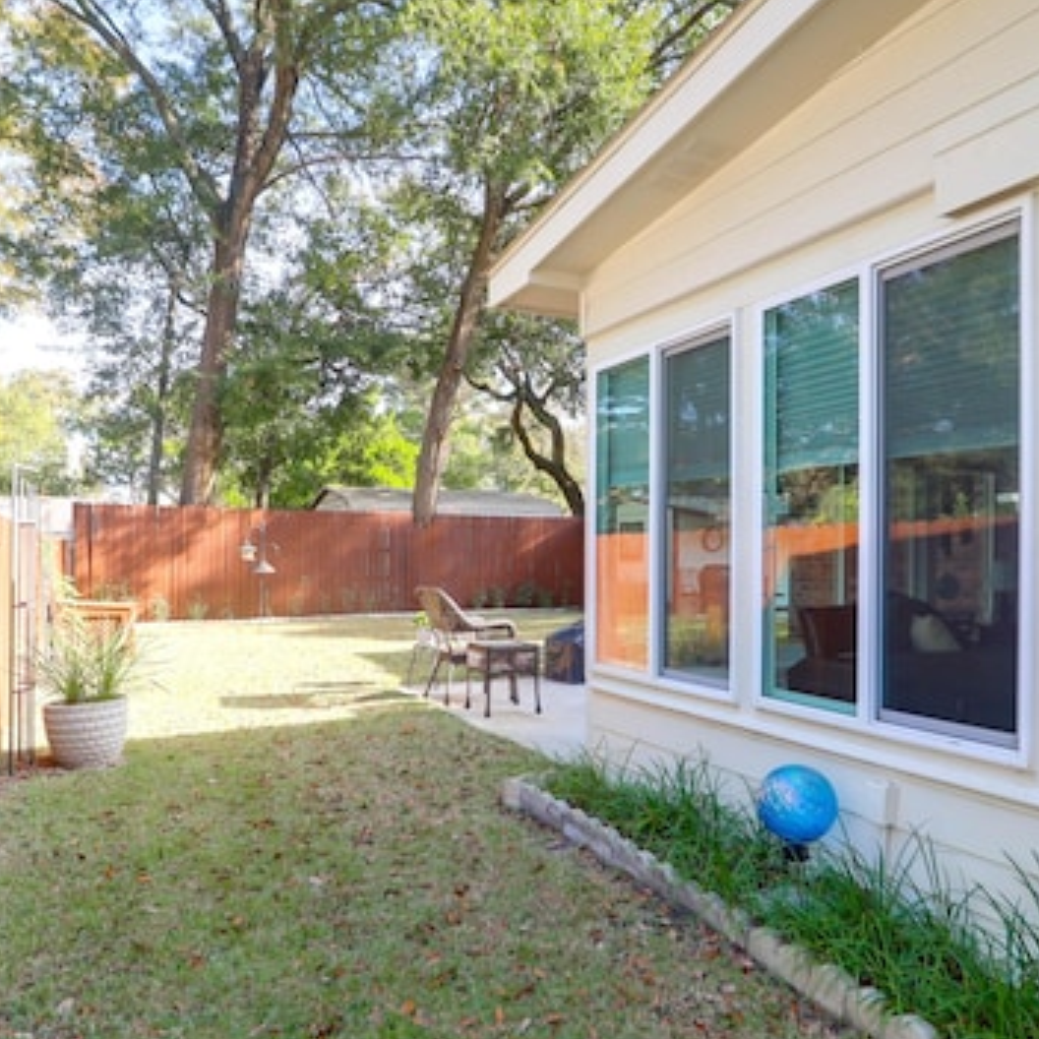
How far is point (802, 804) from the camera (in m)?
3.137
